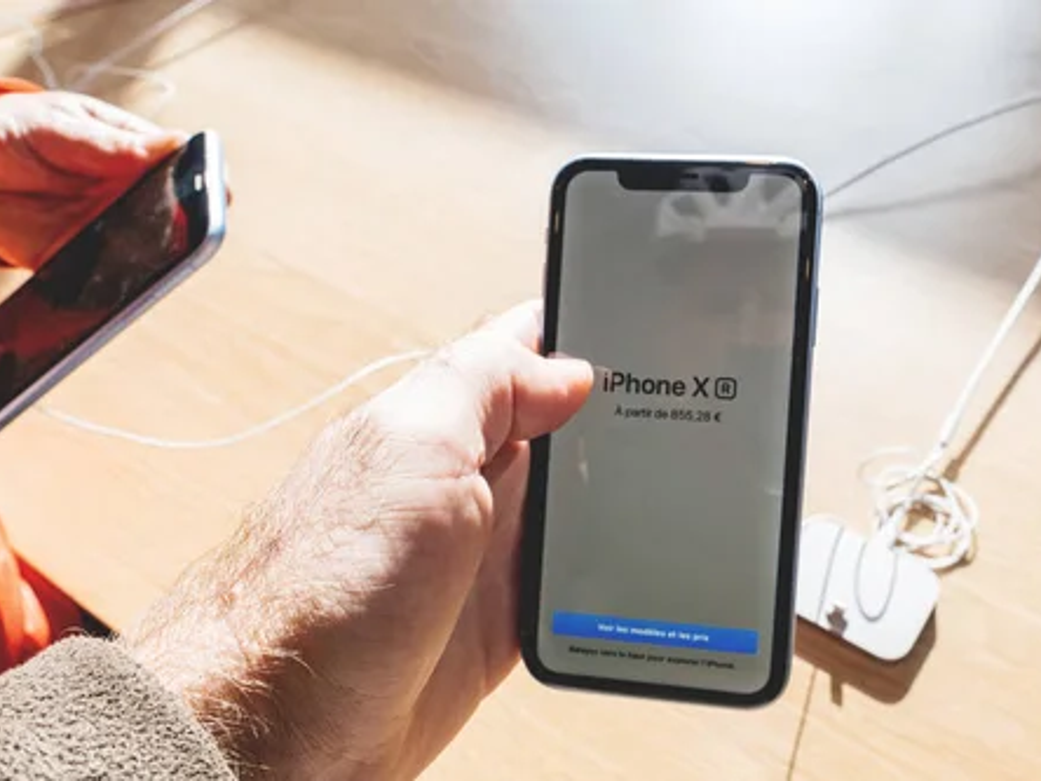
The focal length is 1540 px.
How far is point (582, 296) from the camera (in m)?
0.467
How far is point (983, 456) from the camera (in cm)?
51.4
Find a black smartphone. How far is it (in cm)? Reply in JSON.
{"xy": [674, 430], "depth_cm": 45.9}
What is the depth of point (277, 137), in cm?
65.2
